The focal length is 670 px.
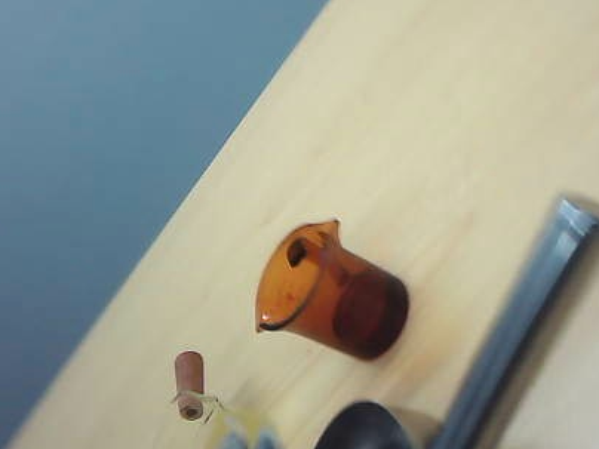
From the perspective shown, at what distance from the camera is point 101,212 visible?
1904 millimetres

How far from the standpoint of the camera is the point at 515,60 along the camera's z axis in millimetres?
375

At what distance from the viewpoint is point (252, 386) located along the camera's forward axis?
455mm

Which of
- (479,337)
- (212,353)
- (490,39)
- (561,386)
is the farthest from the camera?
(212,353)

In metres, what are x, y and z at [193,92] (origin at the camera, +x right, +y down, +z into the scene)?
(-0.278, -0.347, 1.759)

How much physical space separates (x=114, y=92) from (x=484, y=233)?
1525mm

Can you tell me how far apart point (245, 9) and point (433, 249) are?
56.59 inches

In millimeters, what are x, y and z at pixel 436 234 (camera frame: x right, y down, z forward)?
(74, 6, 365)

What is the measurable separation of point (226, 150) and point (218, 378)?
0.927 ft

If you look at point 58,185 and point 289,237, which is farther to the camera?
point 58,185

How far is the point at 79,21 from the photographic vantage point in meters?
1.597

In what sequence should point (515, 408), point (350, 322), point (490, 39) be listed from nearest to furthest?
point (515, 408), point (350, 322), point (490, 39)

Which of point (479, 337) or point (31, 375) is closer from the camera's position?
point (479, 337)

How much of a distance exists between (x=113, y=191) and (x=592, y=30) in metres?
1.676

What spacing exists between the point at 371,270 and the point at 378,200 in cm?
8.2

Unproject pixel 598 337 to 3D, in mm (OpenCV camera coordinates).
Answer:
(114, 43, 259)

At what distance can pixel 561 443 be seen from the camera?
0.252m

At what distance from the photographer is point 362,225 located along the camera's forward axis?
0.429 metres

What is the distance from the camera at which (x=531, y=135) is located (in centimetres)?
33.8

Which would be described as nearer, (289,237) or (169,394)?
(289,237)

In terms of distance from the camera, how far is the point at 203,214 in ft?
2.223

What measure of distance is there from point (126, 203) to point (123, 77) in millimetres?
380

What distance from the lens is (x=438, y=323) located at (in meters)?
0.334
